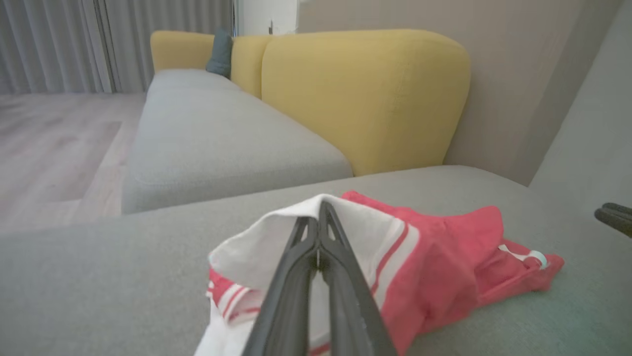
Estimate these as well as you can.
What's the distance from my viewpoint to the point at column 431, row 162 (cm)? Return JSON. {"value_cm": 76.7}
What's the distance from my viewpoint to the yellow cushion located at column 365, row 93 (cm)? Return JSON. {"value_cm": 67.7}
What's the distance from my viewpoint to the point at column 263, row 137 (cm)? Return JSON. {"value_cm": 67.5}
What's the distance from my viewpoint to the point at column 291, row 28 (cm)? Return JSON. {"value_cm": 171.4}
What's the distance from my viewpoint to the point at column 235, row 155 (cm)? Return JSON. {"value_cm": 57.8}
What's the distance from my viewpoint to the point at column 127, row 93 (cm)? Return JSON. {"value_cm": 278.2}
